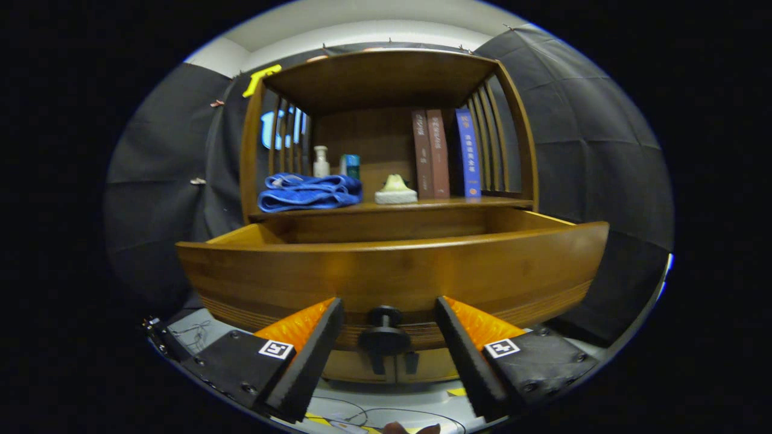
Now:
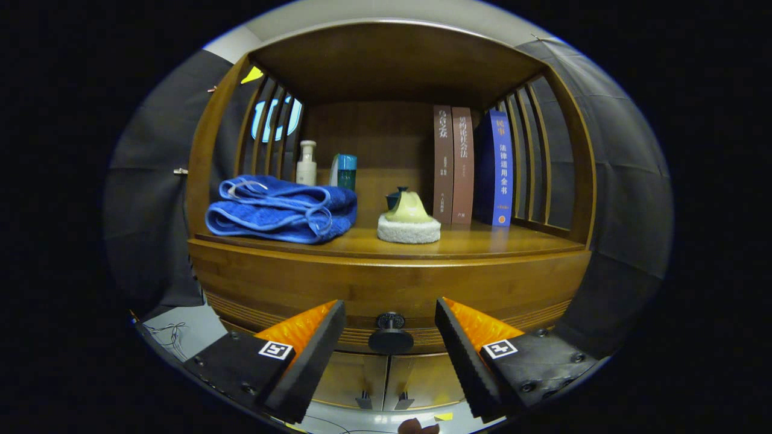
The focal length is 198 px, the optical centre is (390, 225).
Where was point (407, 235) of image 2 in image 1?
[393, 199]
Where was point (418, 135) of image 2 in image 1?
[404, 134]
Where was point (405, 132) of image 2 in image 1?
[394, 132]
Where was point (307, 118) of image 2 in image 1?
[315, 128]
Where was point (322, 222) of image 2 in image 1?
[342, 195]
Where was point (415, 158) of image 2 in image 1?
[403, 152]
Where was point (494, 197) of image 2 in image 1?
[464, 175]
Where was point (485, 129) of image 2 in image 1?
[454, 124]
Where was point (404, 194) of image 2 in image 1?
[391, 176]
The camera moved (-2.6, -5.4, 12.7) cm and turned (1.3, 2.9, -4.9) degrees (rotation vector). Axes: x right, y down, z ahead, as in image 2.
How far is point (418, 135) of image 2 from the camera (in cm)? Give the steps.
Same point in image 1: (404, 134)
Lens distortion: too large to triangulate
Estimated depth ≈ 47.1 cm
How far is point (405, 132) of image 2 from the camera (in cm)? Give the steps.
Same point in image 1: (394, 132)
Lens distortion: too large to triangulate
Estimated depth ≈ 46.9 cm
